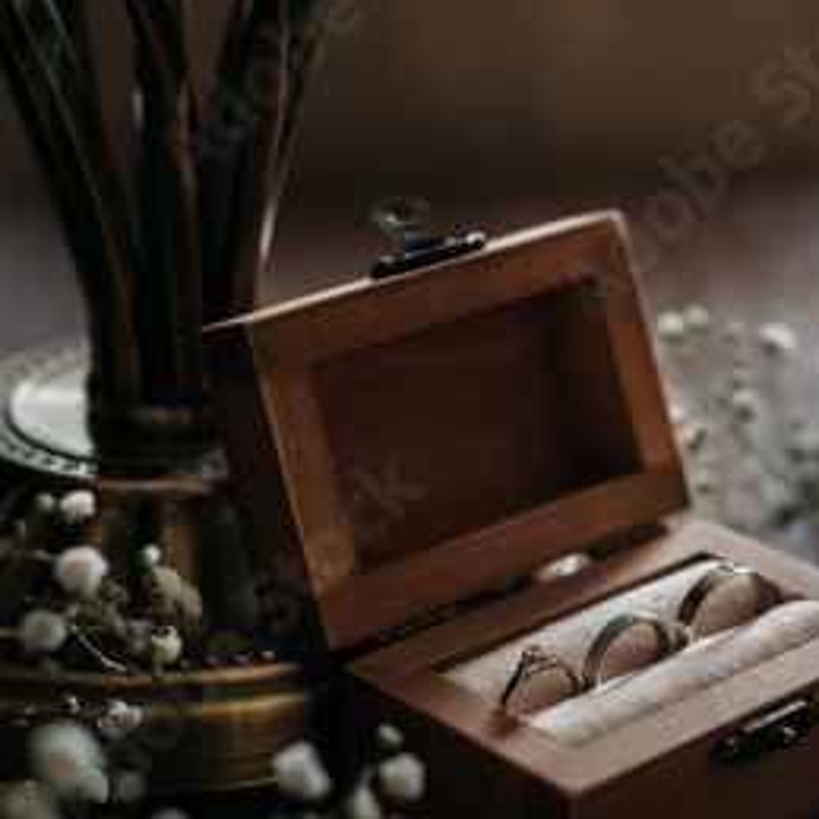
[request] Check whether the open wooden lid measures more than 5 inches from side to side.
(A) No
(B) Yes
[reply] A
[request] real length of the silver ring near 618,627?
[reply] 0.8 inches
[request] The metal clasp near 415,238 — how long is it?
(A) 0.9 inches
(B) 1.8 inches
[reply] A
